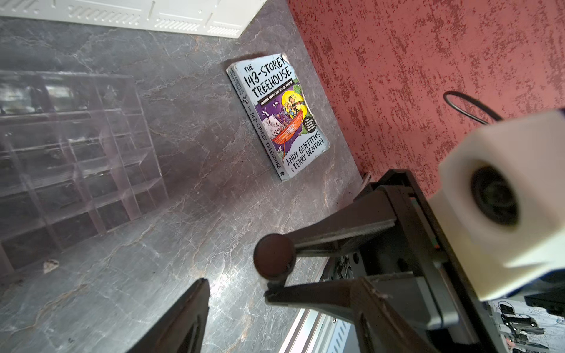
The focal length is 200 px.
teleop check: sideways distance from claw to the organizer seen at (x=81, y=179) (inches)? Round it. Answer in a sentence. The lateral move that lines the hand up with the organizer seen at (x=81, y=179) is 7 inches to the left.
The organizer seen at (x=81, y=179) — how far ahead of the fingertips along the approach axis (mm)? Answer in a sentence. The axial distance from the jaws to the organizer seen at (x=81, y=179) is 89 millimeters.
